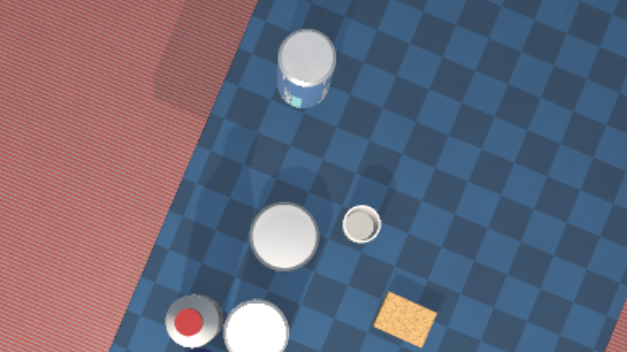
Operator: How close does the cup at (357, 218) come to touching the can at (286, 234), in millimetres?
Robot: approximately 30 mm
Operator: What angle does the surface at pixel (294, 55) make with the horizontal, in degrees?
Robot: approximately 0°
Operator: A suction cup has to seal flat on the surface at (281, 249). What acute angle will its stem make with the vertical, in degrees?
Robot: approximately 0°
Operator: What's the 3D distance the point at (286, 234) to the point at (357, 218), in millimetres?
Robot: approximately 97 mm
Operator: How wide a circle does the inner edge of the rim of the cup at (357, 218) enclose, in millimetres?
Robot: approximately 41 mm
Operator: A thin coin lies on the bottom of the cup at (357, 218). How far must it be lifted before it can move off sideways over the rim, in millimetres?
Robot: approximately 31 mm
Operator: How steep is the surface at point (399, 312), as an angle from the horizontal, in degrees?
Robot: approximately 0°
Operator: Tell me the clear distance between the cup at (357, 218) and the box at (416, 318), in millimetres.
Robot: approximately 67 mm
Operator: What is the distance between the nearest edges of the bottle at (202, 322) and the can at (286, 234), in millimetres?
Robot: approximately 74 mm
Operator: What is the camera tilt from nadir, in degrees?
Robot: approximately 8°
